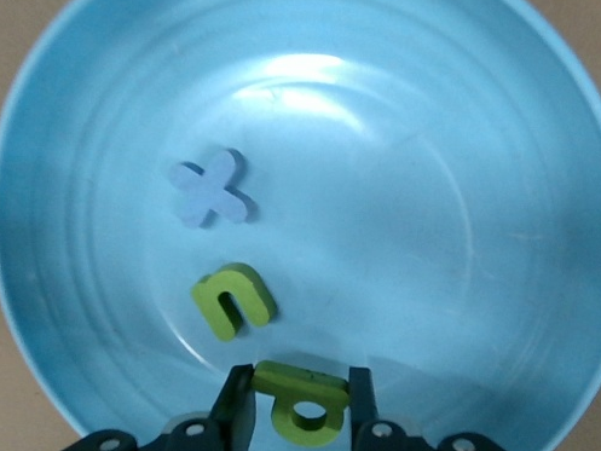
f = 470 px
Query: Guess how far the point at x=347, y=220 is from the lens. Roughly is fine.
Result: about 16cm
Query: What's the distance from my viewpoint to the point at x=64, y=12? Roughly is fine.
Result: about 14cm
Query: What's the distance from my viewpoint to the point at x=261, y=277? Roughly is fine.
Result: about 17cm
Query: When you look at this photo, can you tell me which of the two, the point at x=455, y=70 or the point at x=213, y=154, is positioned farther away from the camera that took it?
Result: the point at x=213, y=154
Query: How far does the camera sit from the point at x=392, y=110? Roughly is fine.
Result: about 15cm
